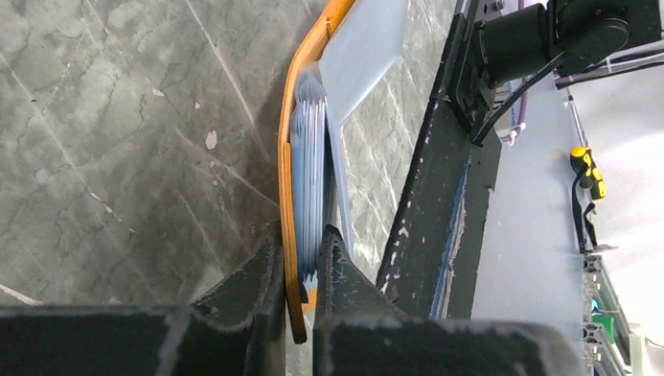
Distance (pixel (22,130), pixel (82,284)) (cm):
5.2
pixel (263,26) distance from pixel (649,129) (cm):
109.4
pixel (323,218) distance to camera (cm):
12.7
deeper object, pixel (263,26) vs pixel (649,129):
pixel (649,129)
pixel (237,221) range from camera (cm):
18.2
pixel (82,284) z-depth (cm):
13.3
depth of pixel (22,130) (cm):
12.5
pixel (504,49) camera depth (cm):
38.4
